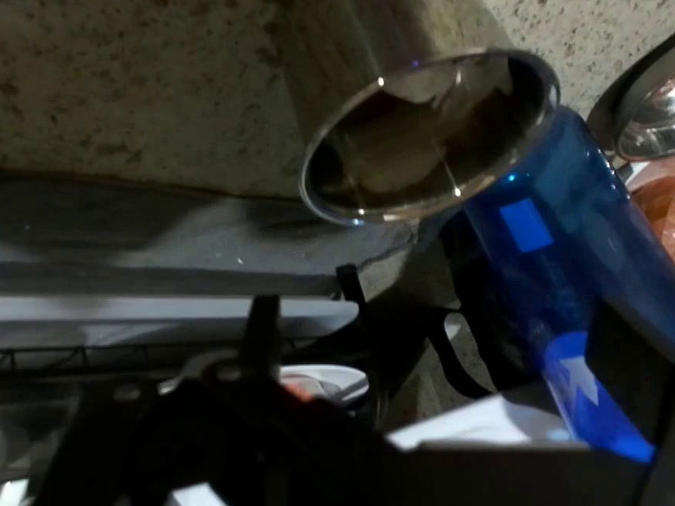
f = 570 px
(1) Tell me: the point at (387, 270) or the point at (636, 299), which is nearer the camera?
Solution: the point at (636, 299)
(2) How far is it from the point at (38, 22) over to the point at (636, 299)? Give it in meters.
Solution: 0.307 meters
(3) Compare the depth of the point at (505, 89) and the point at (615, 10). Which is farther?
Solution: the point at (615, 10)
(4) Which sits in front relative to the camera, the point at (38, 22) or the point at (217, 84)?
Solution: the point at (38, 22)
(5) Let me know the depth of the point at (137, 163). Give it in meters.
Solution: 0.294 meters
